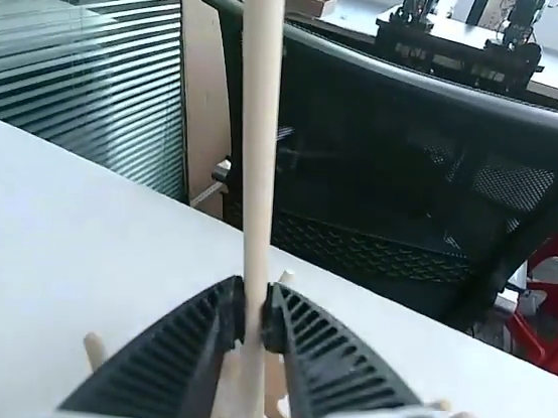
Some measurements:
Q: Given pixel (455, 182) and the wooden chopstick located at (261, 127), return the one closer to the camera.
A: The wooden chopstick located at (261, 127).
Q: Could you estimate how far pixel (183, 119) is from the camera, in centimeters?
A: 119.0 centimeters.
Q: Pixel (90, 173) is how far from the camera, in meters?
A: 0.508 meters.
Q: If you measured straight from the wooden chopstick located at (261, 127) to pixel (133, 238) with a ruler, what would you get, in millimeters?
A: 352 millimeters.
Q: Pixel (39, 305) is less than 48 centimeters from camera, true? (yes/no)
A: Yes.
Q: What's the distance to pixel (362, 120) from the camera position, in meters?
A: 0.514 meters.
